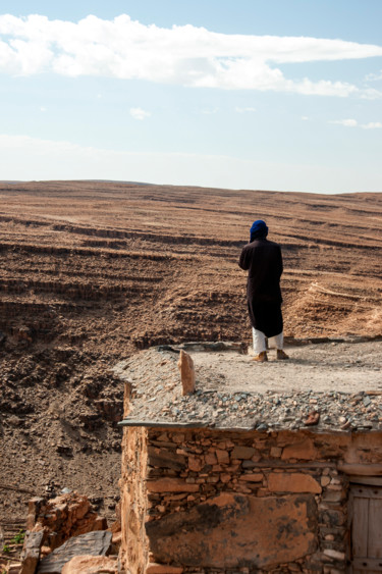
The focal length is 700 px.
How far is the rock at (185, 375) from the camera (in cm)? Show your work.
Edges: (182, 349), (189, 395)
Actual size: about 36.1 cm
Size in the image = sqrt((189 - 182)^2 + (395 - 349)^2) = 47 px
Depth = focal length * actual size / size in the image = 700 * 36.1 / 47 = 537.7 cm
